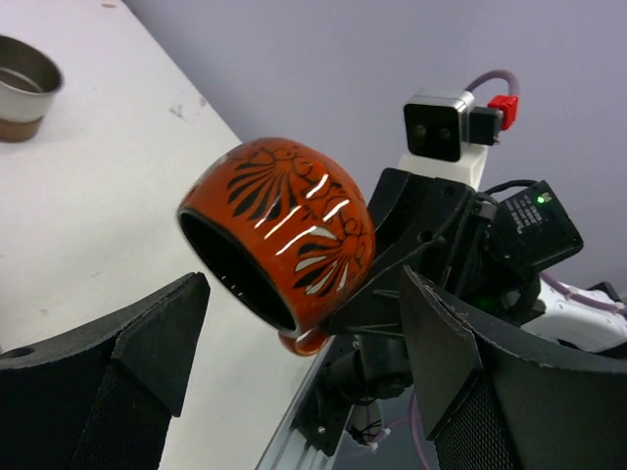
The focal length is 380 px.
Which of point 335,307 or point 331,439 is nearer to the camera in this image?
point 335,307

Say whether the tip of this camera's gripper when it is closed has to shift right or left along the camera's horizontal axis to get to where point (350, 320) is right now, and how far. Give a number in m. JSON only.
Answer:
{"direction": "right", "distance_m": 0.024}

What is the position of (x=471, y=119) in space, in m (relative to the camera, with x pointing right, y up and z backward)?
(0.097, 0.076, -0.243)

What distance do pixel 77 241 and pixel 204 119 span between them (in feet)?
1.161

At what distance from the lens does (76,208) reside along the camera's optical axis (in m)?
0.431

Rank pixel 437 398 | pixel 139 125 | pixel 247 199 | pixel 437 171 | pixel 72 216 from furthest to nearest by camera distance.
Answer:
1. pixel 139 125
2. pixel 72 216
3. pixel 437 171
4. pixel 247 199
5. pixel 437 398

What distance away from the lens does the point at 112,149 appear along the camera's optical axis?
1.668 feet

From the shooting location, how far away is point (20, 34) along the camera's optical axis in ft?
1.644

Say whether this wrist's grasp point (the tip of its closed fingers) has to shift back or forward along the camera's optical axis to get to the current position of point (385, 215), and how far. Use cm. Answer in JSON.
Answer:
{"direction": "forward", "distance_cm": 9.9}

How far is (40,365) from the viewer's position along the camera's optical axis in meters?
0.064

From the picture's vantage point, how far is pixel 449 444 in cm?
8.9

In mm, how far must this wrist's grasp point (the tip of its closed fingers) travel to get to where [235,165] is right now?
59

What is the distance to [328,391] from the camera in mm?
526

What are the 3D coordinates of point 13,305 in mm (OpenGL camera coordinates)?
(-277, -61, -341)

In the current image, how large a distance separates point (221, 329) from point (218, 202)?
0.373 meters

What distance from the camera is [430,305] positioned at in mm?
112

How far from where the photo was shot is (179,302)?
123mm

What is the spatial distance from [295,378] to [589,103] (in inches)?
22.87

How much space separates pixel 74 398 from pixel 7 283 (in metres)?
0.368

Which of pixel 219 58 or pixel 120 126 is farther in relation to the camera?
pixel 219 58

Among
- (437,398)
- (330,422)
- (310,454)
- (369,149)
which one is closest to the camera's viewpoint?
(437,398)

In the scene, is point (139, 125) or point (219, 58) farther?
point (219, 58)

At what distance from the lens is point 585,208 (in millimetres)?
615

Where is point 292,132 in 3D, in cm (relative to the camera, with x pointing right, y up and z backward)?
(-5.3, 20.3, -73.8)

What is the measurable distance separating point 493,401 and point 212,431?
0.411 metres

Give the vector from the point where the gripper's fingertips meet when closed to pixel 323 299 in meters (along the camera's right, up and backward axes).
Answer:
(0.010, 0.000, -0.002)

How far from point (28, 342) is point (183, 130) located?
403mm
